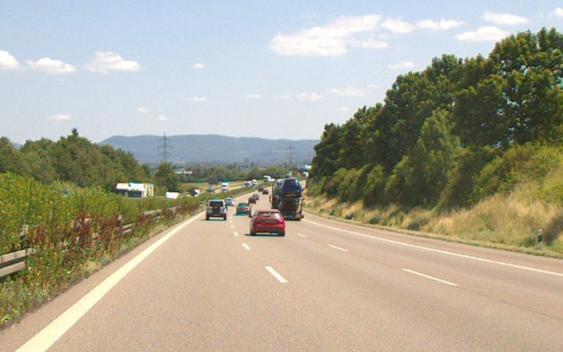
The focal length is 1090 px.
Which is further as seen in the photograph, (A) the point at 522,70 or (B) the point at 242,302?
(A) the point at 522,70

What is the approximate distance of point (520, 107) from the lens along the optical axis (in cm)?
7793

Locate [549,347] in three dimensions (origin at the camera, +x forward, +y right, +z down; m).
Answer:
(12.58, 3.05, 1.87)

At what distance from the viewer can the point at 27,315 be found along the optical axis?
14.7 meters

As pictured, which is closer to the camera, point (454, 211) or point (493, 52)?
point (454, 211)

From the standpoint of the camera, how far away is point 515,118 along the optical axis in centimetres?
7802

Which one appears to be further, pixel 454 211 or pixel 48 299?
pixel 454 211

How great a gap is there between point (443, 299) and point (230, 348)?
795 cm

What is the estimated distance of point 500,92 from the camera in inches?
3093

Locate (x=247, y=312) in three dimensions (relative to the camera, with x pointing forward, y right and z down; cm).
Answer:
(1601, -50, 192)

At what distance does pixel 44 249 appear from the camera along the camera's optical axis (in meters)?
19.0

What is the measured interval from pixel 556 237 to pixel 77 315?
125 ft

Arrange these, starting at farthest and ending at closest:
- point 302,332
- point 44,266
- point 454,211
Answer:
1. point 454,211
2. point 44,266
3. point 302,332

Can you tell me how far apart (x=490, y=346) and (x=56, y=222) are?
12128 mm

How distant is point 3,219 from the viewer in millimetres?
16025

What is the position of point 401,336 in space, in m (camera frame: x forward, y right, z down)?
(13.40, 1.47, 1.88)

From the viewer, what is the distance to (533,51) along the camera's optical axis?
80008 mm

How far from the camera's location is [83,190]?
32.5 m

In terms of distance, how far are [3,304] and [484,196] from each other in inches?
2402

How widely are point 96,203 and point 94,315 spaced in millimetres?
18761

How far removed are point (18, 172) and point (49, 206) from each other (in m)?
1.34

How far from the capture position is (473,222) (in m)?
68.6

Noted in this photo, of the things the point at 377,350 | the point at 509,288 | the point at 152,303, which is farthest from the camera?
the point at 509,288
